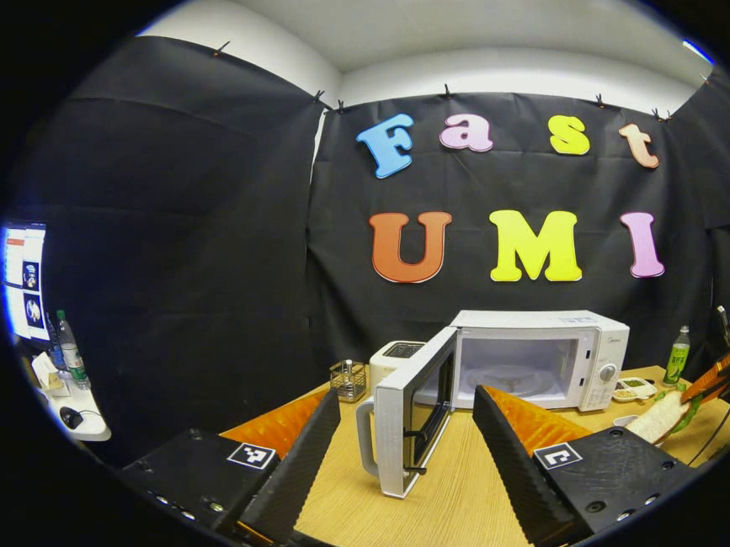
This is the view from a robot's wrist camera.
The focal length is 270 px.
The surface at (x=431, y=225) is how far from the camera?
94.1 cm
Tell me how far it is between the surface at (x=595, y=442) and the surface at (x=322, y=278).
102.0 cm
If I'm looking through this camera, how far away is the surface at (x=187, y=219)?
69.5 cm
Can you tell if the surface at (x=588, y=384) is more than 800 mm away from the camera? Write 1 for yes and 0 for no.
0
